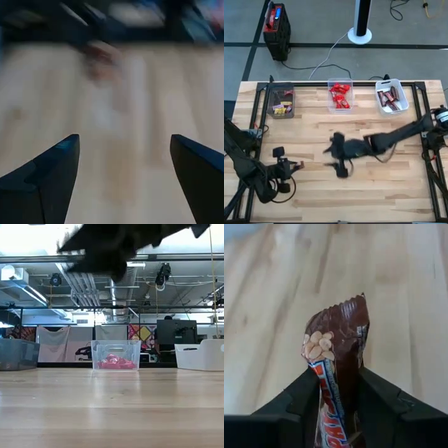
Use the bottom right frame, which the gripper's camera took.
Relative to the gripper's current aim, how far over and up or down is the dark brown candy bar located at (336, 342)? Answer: left: 2 mm, up: 22 mm
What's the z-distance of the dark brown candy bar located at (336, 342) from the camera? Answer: about 92 mm
